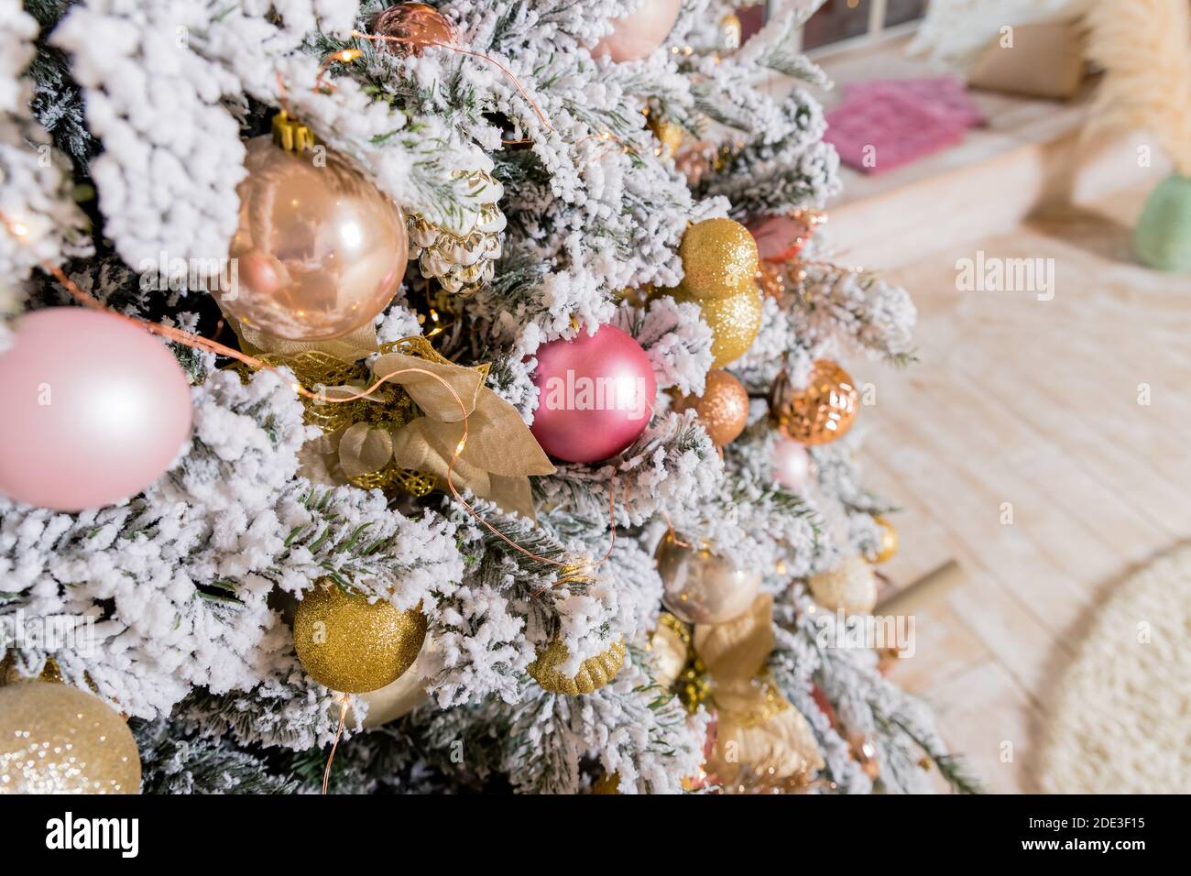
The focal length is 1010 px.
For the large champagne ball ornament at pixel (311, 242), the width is nine centimetres.
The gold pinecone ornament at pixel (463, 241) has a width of five centimetres.
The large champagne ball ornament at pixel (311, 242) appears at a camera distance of forty-one centimetres.
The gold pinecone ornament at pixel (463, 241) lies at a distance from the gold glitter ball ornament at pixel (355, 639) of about twenty centimetres.
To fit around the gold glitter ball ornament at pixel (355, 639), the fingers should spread six centimetres.
